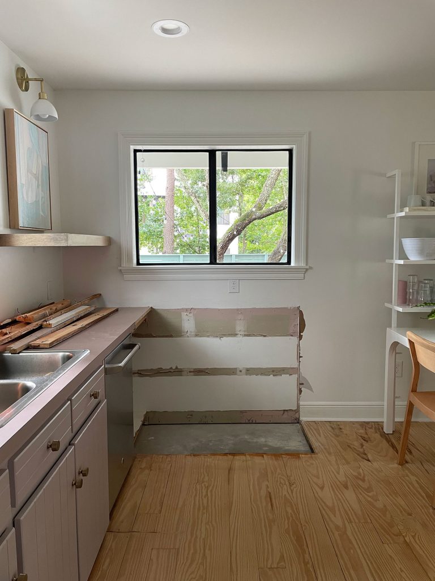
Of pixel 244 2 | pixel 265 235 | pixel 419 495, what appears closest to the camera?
pixel 244 2

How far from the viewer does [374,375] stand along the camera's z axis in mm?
3246

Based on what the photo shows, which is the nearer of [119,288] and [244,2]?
[244,2]

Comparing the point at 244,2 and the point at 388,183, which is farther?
the point at 388,183

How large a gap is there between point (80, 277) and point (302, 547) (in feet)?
7.26

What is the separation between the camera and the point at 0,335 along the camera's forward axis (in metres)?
1.98

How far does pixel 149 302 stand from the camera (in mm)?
3199

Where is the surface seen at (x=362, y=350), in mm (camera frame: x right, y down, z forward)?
(1078, 443, 3230)

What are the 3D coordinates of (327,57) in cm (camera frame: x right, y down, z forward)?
(63, -133, 249)

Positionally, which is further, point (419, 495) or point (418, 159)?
point (418, 159)

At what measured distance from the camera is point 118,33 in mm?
2184

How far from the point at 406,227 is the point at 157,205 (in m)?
1.81

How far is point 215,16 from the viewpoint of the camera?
2020 millimetres

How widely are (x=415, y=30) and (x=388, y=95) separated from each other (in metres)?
0.90

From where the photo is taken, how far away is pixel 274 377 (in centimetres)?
327

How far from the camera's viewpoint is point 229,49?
2375 millimetres

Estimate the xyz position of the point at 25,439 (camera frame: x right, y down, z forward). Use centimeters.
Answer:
(-50, 38, 112)

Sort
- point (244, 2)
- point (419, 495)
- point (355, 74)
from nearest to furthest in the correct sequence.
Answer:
point (244, 2) → point (419, 495) → point (355, 74)

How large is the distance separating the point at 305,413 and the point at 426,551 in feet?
4.68

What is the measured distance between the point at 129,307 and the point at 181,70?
1613 mm

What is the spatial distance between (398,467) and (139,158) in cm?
268

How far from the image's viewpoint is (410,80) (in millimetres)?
2848

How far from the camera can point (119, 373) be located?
2.24m
